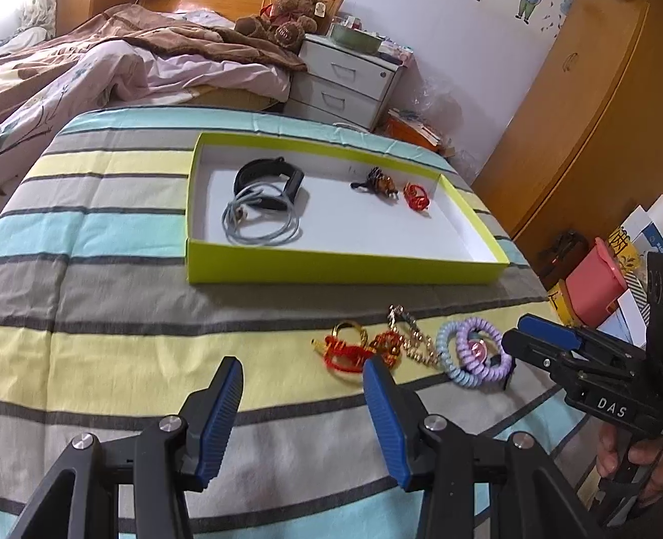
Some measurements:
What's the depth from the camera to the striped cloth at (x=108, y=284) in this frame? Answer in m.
About 0.149 meters.

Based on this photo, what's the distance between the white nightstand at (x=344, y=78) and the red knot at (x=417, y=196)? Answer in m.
About 1.005 meters.

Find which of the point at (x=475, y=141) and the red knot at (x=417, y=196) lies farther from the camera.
The point at (x=475, y=141).

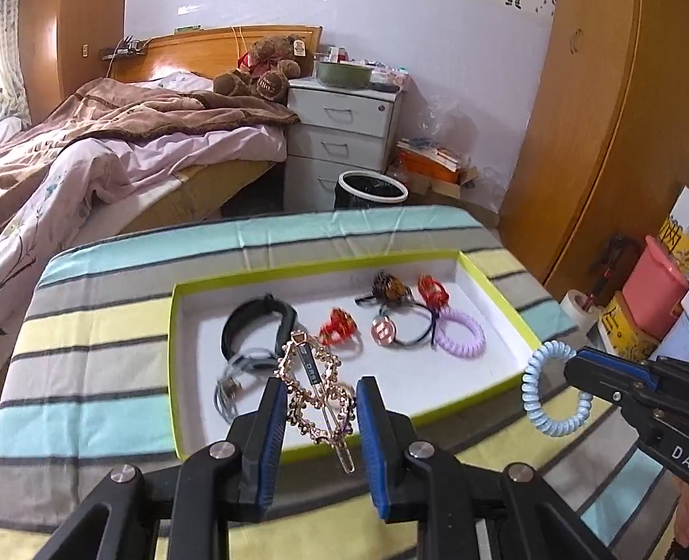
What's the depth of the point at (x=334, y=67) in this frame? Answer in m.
About 1.006 meters.

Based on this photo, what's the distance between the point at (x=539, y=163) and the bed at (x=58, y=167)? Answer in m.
About 1.502 meters.

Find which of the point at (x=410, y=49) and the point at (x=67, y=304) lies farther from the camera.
The point at (x=410, y=49).

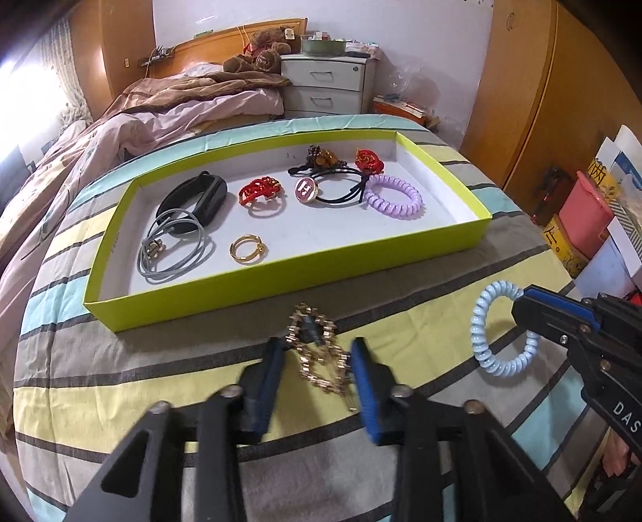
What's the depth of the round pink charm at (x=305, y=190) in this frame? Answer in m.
About 0.181 meters.

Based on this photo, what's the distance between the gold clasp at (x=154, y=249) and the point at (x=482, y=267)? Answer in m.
About 0.248 meters.

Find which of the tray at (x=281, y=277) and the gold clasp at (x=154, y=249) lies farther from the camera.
The gold clasp.

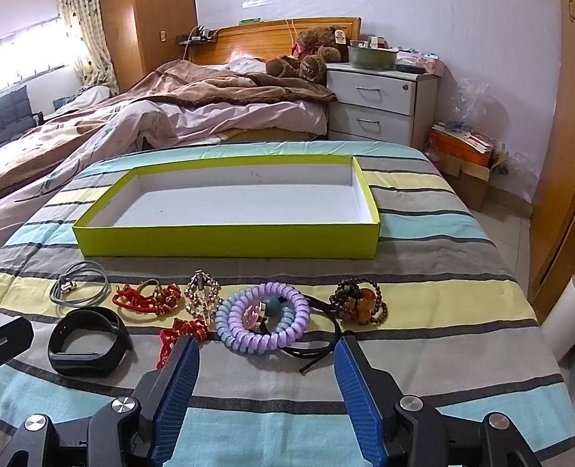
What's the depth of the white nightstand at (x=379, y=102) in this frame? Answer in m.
About 1.147 meters.

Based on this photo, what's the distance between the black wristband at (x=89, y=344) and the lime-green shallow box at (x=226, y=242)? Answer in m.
About 0.134 meters.

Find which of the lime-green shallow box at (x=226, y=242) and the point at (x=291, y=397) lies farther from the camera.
The lime-green shallow box at (x=226, y=242).

